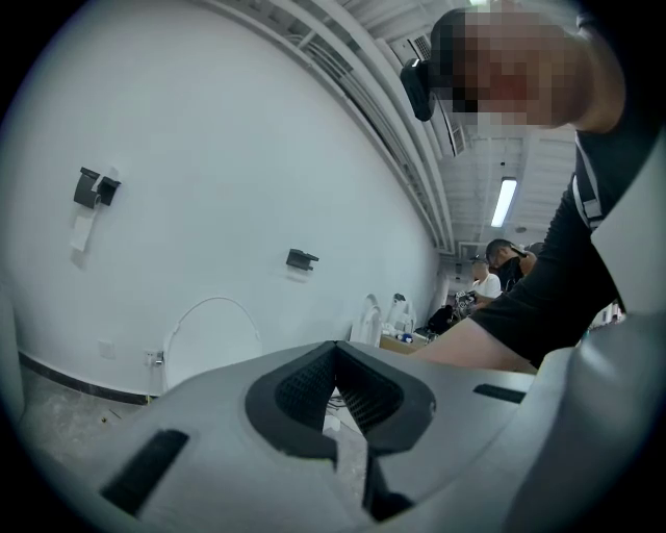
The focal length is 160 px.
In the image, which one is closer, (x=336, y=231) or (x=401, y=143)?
(x=336, y=231)

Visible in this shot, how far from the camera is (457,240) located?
3.02 metres

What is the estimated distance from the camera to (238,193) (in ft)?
2.24

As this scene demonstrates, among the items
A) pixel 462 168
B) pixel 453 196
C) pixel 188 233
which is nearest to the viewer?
pixel 188 233

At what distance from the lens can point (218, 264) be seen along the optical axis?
66.3 centimetres

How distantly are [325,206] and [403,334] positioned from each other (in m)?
1.25

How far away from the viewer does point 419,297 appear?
2982mm

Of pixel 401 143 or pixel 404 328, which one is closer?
pixel 401 143

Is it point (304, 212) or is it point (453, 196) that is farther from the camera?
point (453, 196)

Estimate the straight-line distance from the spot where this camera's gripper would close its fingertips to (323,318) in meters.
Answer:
1.12

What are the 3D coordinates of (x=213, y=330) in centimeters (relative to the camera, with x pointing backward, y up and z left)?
(-43.7, -22.3, 40.8)

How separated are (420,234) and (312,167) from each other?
2.39 meters

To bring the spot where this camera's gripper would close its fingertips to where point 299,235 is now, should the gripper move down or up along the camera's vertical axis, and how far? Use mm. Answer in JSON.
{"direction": "up", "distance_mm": 237}

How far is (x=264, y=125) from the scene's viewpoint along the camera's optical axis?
0.69 metres

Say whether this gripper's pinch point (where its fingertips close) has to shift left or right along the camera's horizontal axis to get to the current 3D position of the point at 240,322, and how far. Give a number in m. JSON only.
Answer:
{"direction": "left", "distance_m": 0.347}

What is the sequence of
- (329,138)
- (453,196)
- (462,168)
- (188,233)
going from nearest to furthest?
1. (188,233)
2. (329,138)
3. (462,168)
4. (453,196)

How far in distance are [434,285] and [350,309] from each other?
3764 mm

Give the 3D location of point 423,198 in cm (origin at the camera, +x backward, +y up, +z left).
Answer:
(-215.7, 104.5, -139.0)

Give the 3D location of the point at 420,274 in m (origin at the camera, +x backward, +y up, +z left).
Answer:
(-2.842, -0.179, -1.699)

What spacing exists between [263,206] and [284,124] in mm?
569

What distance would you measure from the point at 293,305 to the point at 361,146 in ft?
4.97

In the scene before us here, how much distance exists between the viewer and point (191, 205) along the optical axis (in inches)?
21.34

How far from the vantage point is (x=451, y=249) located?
3302 mm

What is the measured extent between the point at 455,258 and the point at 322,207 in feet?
14.86

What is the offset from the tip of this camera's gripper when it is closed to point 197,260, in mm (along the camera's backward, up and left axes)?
(-482, 74, 638)

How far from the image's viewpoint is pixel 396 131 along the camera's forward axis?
1.21 metres

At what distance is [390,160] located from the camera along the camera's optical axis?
4.971 ft
